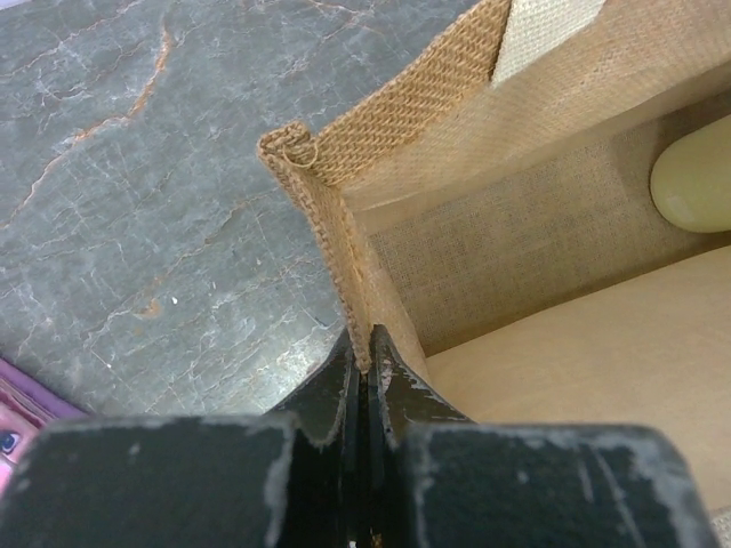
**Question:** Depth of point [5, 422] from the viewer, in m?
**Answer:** Around 0.301 meters

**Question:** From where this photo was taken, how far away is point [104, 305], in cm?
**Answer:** Around 34.7 centimeters

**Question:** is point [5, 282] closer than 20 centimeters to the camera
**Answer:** No

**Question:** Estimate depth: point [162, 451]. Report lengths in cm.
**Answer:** Around 3.2 centimeters

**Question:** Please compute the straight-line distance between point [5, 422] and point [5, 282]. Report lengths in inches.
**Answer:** Around 4.4 inches

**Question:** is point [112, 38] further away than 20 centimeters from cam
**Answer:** Yes

